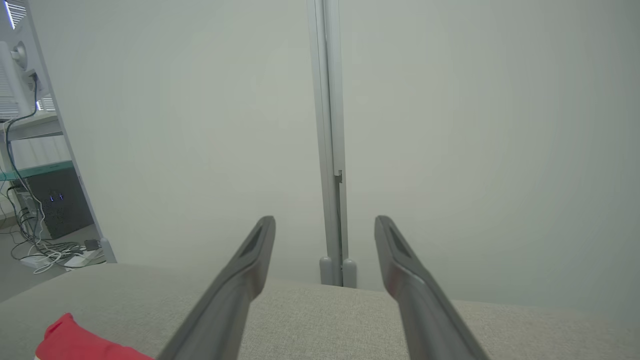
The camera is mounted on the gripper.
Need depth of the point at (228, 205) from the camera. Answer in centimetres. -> ~76.8 cm.
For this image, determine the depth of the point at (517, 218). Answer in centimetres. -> ~54.4 cm.
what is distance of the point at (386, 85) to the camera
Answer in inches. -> ~21.5 in.
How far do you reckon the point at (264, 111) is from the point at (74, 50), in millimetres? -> ~714 mm.
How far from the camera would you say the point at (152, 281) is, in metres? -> ~0.460 m.
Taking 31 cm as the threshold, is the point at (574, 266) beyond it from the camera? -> Yep.
